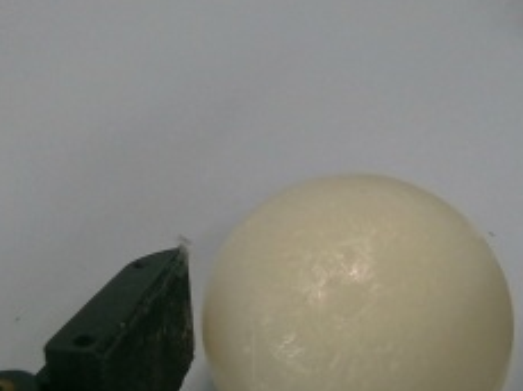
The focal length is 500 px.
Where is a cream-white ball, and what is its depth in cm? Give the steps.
Pixel: (358, 305)
Edge pixels: (205, 328), (510, 328)
Span in pixels = 510 − 205 = 305 px
Real span ≈ 6.1 cm
Depth = focal length × real span ÷ span in pixels = 500 × 6.1 ÷ 305 = 10.0 cm
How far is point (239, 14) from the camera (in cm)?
18.9
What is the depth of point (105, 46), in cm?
17.8
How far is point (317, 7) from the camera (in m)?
0.194
